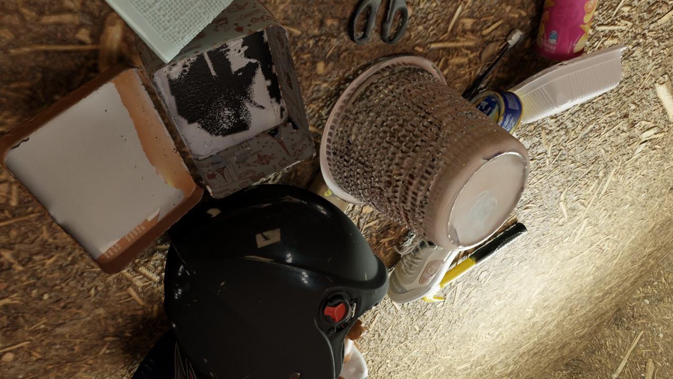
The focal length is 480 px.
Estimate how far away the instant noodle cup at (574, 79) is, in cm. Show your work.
Edge pixels: (511, 89), (624, 48)
True size ≈ 18.7 cm
Size in pixels = sqrt((624 - 511)^2 + (89 - 48)^2) = 120 px
Depth = focal length * true size / size in pixels = 480 * 18.7 / 120 = 74.8 cm
